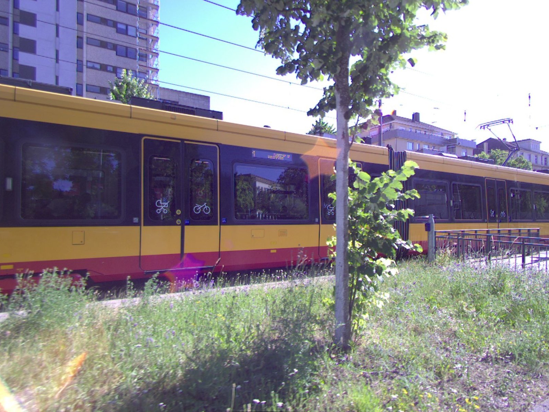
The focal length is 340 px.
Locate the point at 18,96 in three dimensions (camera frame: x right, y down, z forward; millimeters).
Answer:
(-3951, -1624, 5150)

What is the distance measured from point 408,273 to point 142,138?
566cm

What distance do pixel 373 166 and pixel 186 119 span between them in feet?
17.7

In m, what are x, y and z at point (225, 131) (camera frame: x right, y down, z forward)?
(-1.02, -1.49, 7.04)

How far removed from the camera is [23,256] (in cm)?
509

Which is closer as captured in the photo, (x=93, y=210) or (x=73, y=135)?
(x=73, y=135)

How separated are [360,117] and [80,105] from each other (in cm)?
469

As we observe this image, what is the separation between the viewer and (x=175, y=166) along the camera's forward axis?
255 inches

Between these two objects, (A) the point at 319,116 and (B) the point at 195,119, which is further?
(B) the point at 195,119

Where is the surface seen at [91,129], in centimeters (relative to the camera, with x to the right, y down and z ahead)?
(-308, -123, 564)

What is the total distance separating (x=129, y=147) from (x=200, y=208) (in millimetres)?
1783

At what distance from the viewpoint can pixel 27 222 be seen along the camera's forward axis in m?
5.13

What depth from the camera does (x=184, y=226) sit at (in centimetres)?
645

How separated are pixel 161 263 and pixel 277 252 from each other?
2.56 meters

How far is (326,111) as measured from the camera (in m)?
3.36

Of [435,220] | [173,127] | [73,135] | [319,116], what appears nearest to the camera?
[319,116]

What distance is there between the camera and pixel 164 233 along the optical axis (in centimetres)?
625

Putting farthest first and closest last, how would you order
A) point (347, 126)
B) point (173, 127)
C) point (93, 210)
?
point (173, 127) > point (93, 210) > point (347, 126)

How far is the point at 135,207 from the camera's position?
19.5ft

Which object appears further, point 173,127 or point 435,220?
point 435,220

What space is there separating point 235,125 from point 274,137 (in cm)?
100

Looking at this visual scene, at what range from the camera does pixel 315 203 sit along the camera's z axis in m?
8.14

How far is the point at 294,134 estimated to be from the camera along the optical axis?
796 centimetres
